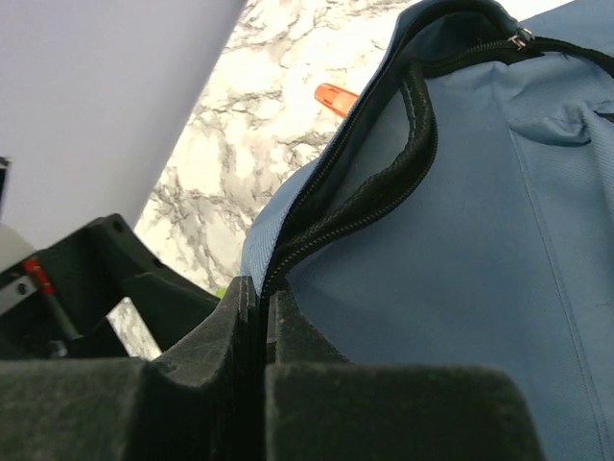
straight-line distance the student bag seen at <495, 240> to the point at <103, 346> - 24 centimeters
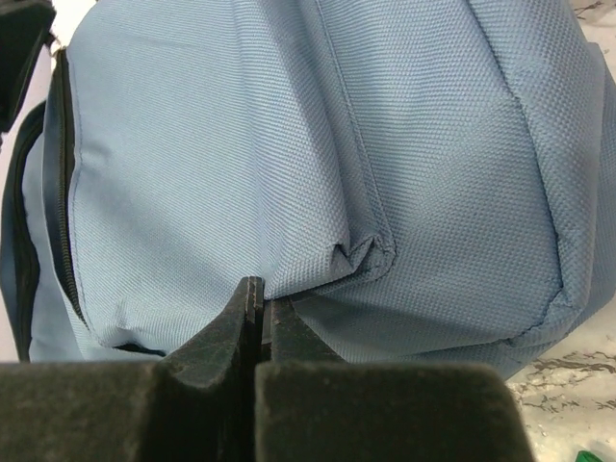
straight-line distance the bag seen at <304, 144> to the point at <241, 367> - 9 centimeters
